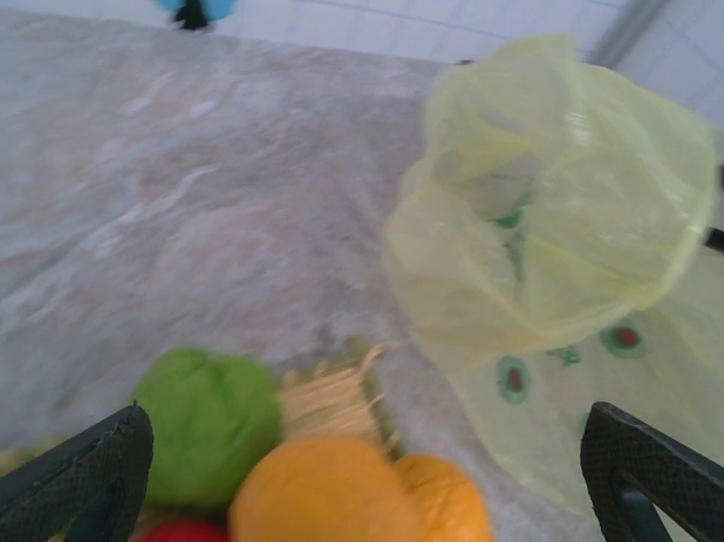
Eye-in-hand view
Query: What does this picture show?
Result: It shows a gripper's view of a yellow plastic bag and some colourful fruit-like or vegetable-like items on a stone-patterned surface.
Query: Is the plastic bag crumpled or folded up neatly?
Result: The plastic bag is loosely crumpled.
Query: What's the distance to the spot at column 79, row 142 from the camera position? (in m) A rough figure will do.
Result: 0.33
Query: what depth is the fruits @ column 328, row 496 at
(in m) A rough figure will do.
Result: 0.15
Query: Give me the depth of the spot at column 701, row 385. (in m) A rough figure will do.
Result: 0.39
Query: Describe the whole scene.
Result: A pale yellow, see-through plastic bag with green and red printed marks lies on a mottled grey-pink surface. Nearby, rounded green, orange and red items that look like fruit or vegetables sit by some woven straw-coloured material. Dark gripper fingers show at the lower corners, and white tiles are visible at the back.
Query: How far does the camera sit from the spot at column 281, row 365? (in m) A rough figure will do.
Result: 0.28
